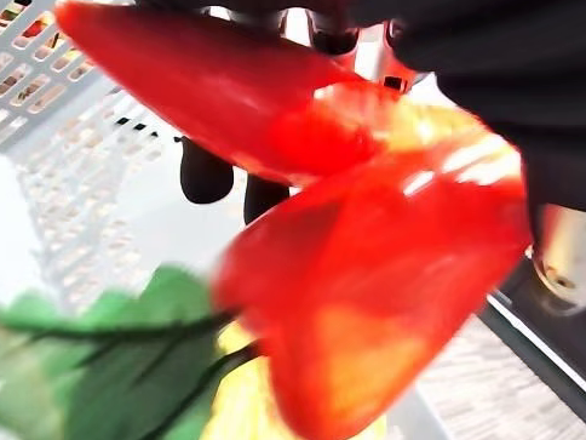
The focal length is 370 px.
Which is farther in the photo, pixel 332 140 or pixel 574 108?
pixel 332 140

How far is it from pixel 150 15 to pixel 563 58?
3.24 inches

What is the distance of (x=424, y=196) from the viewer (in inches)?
3.14

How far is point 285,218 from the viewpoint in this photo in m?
0.09

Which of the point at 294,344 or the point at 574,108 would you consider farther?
the point at 294,344

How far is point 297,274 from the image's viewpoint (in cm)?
8.1

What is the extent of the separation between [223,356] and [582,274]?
3.94 inches

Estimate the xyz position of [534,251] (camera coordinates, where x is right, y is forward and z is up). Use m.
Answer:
(0.059, 0.088, -0.008)

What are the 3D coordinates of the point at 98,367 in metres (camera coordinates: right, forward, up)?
(-0.072, 0.141, -0.055)

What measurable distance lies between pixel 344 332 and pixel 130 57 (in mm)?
78

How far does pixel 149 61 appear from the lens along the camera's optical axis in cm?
8.4

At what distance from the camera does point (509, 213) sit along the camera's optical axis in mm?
82

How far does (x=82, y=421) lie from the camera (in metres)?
0.14

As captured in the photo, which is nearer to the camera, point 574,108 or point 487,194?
point 574,108

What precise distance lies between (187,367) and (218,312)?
23 mm

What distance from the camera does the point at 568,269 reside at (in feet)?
0.29

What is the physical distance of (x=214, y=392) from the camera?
0.12m

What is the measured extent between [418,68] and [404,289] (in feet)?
0.14

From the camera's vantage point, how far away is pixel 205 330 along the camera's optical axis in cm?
11.9

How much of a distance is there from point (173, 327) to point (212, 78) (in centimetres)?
8.2

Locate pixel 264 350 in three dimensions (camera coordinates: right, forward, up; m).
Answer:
(-0.006, 0.081, -0.029)
